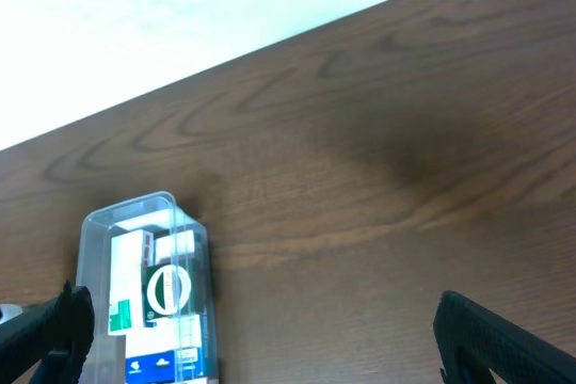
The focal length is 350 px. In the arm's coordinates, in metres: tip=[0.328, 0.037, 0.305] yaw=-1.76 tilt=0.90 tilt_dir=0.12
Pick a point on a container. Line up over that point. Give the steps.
Container: pixel (177, 321)
Going straight down, the gripper lands at: (371, 335)
Error right in the image ≈ -0.208 m
Error up in the image ≈ 0.014 m
Image right, in the arm's axes = (cos(yaw), sin(yaw)) = (cos(-1.76), sin(-1.76)) = (-0.188, -0.982)
Image up, in the arm's axes = (-sin(yaw), cos(yaw)) = (0.982, -0.188)
Move = error right * image right + error up * image up = -0.208 * (-0.188, -0.982) + 0.014 * (0.982, -0.188) = (0.053, 0.202) m
Target = tip + move = (0.328, 0.037) + (0.053, 0.202) = (0.381, 0.239) m
Length of the move = sqrt(0.053^2 + 0.202^2) = 0.209 m
Already lined up (within 0.02 m)? 0.209 >= 0.02, so no
